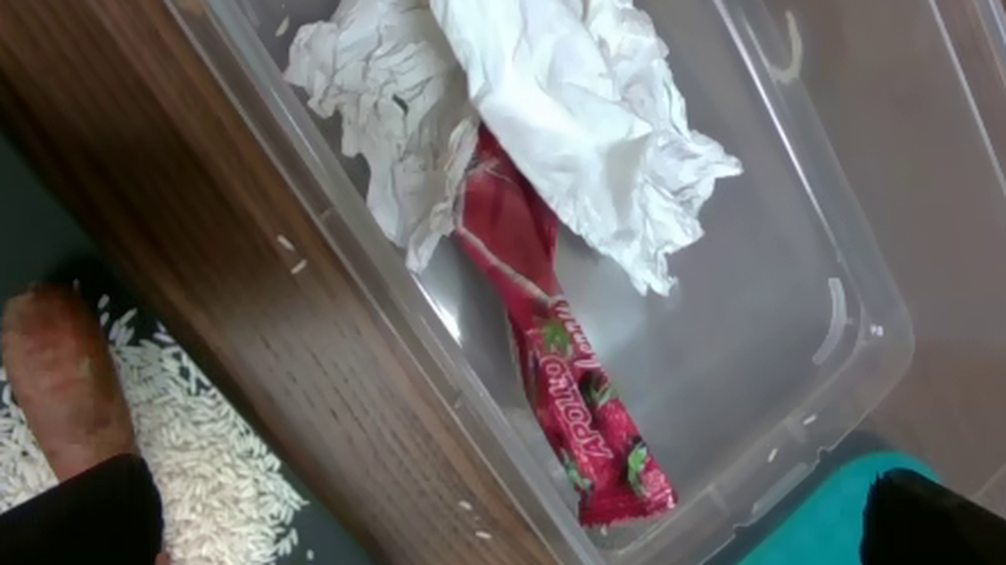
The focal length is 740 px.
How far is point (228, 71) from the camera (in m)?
0.24
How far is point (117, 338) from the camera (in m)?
0.23
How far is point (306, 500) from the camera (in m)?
0.26
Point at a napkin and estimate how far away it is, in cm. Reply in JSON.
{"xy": [513, 99], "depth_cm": 22.8}
